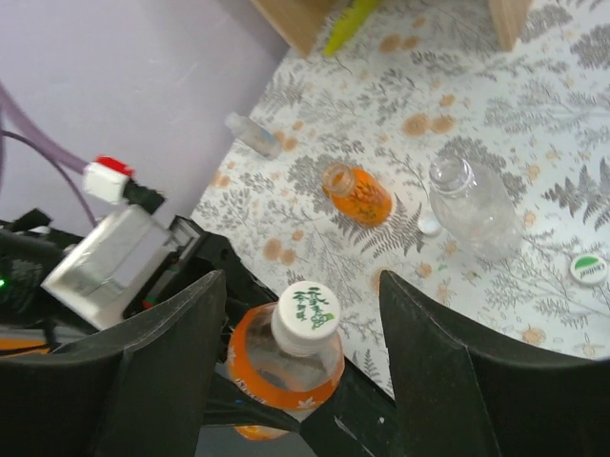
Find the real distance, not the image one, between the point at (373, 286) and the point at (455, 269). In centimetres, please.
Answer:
around 11.1 cm
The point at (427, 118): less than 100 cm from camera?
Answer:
yes
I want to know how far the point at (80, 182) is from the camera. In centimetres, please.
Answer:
around 67.0 cm
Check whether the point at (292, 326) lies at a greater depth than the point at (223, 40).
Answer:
no
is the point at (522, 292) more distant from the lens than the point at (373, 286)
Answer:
no
